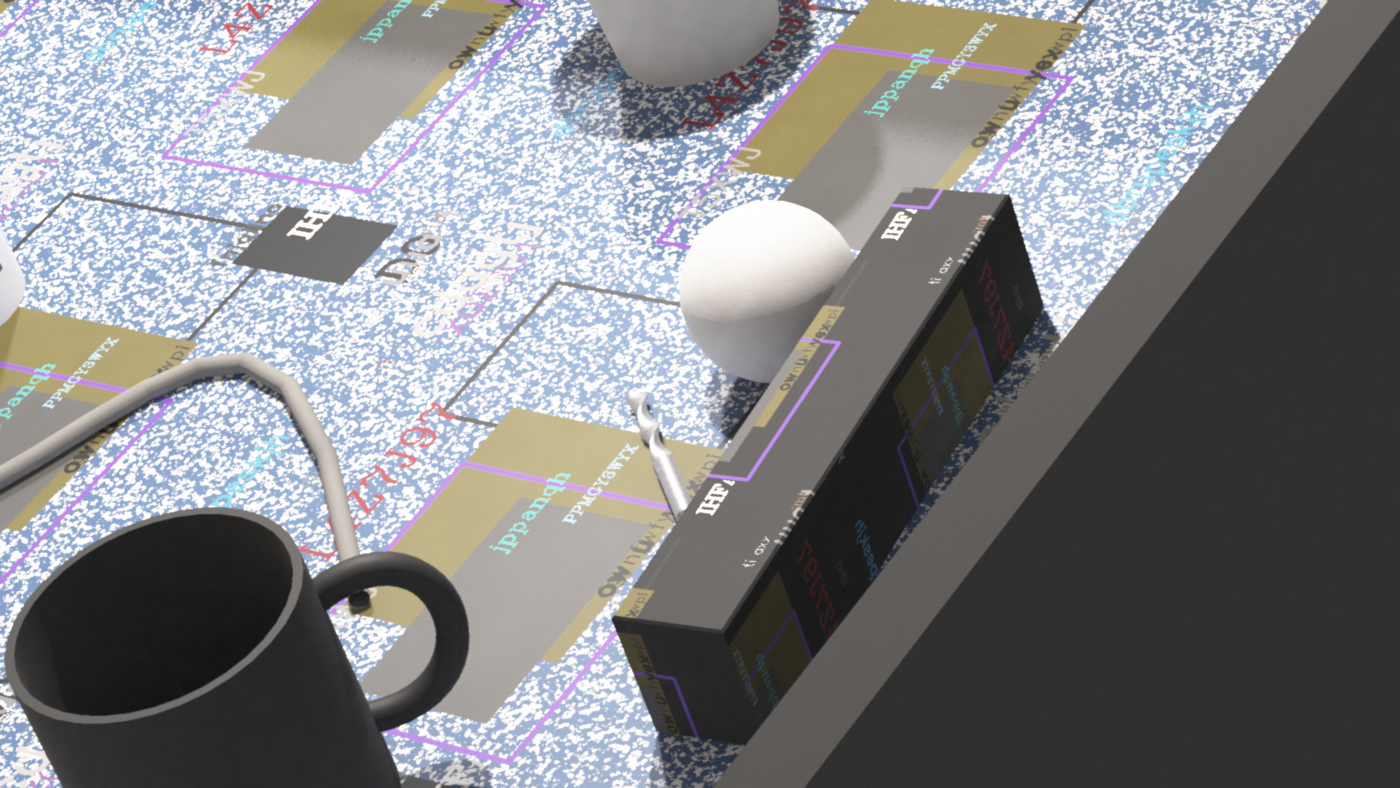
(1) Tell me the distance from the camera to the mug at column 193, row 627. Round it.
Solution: Close to 1.3 meters.
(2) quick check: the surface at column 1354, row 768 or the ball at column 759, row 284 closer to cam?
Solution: Going with the surface at column 1354, row 768.
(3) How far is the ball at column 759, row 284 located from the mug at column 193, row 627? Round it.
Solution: Looks like 0.2 meters.
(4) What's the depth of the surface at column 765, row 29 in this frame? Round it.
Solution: Around 1.6 meters.
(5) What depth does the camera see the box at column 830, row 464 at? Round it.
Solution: I'd estimate 1.3 meters.
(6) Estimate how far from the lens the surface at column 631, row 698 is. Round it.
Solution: Around 1.3 meters.
